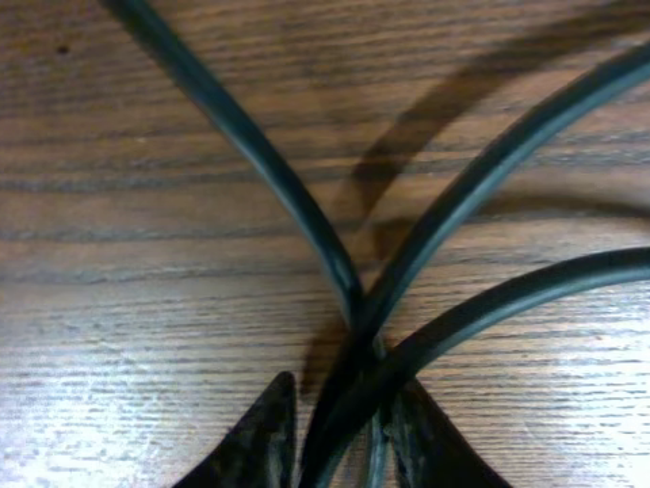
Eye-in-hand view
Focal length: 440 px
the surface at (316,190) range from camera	9.1 centimeters
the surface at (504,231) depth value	8.6 centimeters
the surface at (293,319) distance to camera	9.9 centimeters
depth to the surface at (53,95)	9.8 centimeters
